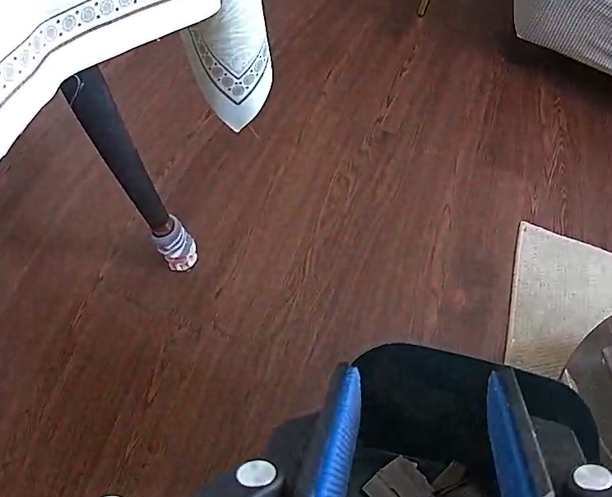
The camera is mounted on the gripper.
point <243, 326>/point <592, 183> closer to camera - point <243, 326>
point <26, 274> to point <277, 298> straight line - 16.1 in
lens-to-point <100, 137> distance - 19.4 in
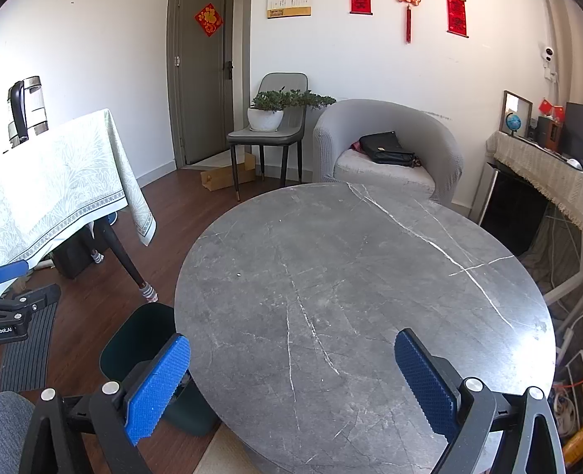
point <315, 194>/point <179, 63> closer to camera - point <315, 194>
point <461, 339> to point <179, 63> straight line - 105.3 in
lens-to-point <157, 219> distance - 56.6 in
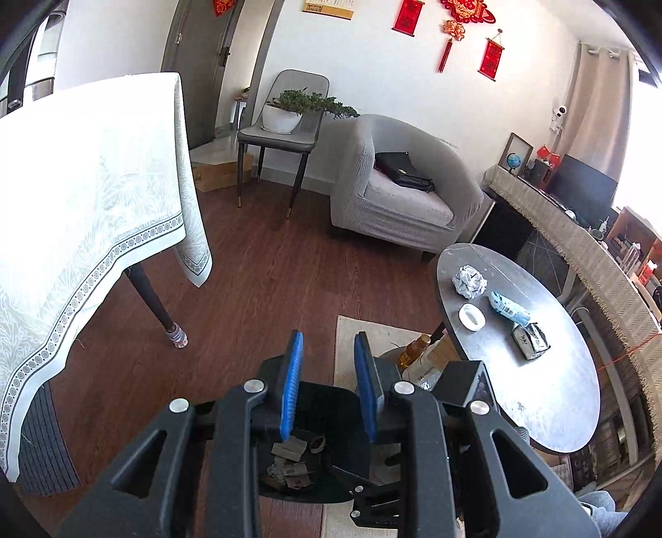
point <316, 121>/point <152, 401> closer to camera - point <152, 401>
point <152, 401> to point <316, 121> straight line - 61.3 in
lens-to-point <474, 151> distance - 56.6 in
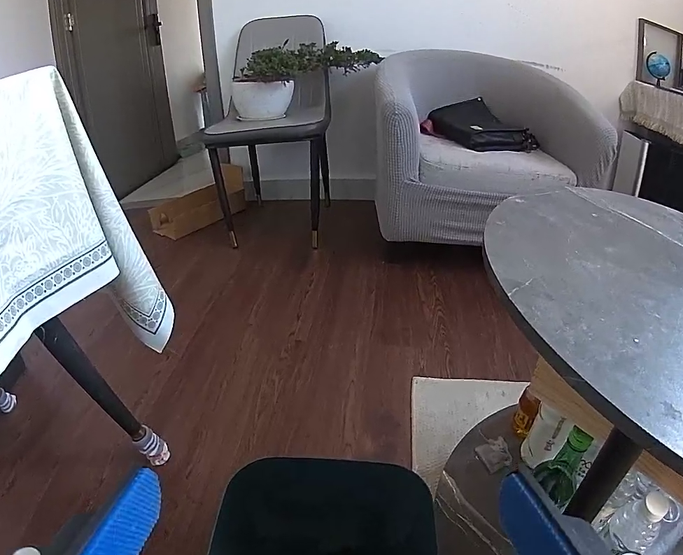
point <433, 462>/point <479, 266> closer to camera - point <433, 462>
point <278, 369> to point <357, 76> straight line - 47.3 in
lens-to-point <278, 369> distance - 38.2 in
